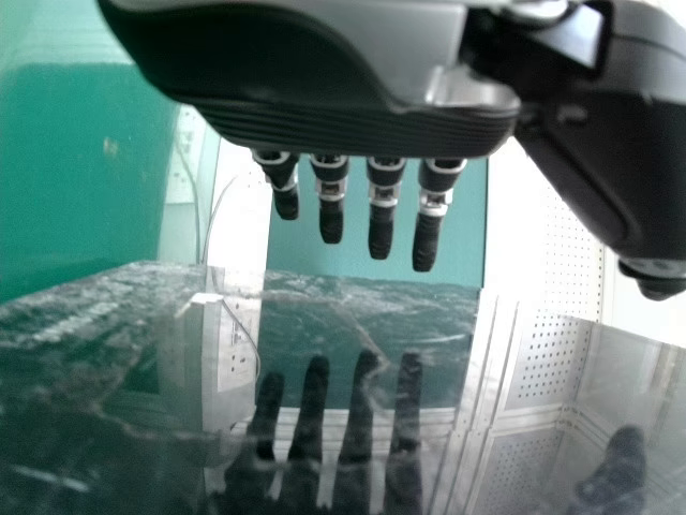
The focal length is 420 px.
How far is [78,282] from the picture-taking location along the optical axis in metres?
0.19

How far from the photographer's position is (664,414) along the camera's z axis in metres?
0.09

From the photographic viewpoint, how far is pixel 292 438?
0.259 ft
